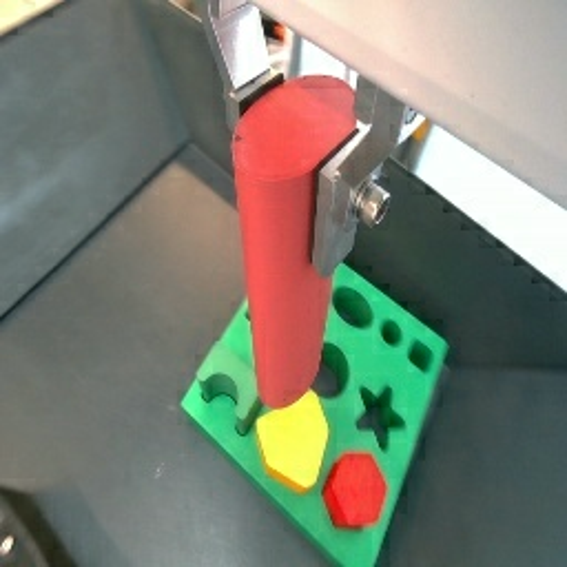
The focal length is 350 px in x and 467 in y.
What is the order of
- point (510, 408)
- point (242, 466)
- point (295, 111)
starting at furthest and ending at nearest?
point (510, 408) → point (242, 466) → point (295, 111)

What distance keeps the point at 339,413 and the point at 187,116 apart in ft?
1.43

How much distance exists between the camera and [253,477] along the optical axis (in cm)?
35.3

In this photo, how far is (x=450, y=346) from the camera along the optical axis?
18.00 inches

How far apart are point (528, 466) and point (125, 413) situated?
440 millimetres

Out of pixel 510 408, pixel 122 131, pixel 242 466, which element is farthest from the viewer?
pixel 122 131

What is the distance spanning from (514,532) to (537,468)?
5.4 cm

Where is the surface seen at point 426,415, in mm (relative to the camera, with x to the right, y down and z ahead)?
(189, 126, 436)

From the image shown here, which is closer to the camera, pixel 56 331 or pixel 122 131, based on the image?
pixel 56 331

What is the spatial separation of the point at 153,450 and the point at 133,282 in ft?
0.59

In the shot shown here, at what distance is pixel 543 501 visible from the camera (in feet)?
1.03

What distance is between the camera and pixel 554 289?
0.35 m

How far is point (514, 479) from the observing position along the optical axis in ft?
1.11

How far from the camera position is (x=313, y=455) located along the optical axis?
31.7 centimetres

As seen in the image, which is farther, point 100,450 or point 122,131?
point 122,131

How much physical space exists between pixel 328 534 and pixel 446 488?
138 millimetres

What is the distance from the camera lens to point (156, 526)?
374mm

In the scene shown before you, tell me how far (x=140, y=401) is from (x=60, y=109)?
328mm

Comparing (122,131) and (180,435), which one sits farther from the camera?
(122,131)

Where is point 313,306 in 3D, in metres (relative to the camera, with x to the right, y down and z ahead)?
(0.017, 0.008, 0.165)

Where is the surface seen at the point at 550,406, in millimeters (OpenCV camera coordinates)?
(287, 97, 359)

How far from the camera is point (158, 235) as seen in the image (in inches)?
20.45

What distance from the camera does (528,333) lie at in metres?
0.39
